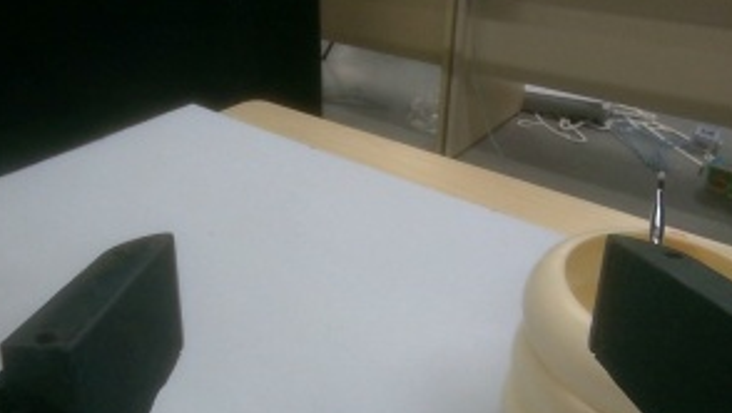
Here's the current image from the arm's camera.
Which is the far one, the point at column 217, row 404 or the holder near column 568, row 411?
The point at column 217, row 404
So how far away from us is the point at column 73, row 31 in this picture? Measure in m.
0.876 m
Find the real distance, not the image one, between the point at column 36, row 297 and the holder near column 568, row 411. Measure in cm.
33.8 cm
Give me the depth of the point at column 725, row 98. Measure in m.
1.450 m
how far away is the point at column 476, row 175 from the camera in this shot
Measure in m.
0.548 m
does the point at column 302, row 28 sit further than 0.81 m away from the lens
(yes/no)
Yes
